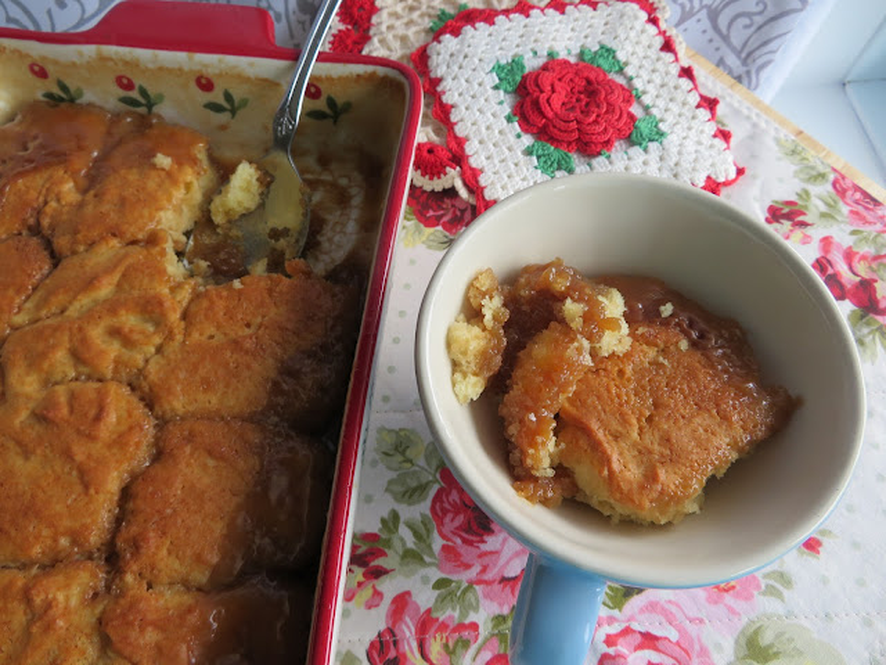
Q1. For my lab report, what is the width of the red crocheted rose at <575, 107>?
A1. 4.9 centimeters.

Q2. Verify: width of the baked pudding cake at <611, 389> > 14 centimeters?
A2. No.

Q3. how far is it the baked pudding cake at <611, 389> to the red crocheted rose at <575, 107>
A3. 16.3 centimeters.

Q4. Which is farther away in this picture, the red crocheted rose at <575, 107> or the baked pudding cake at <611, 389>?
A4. The red crocheted rose.

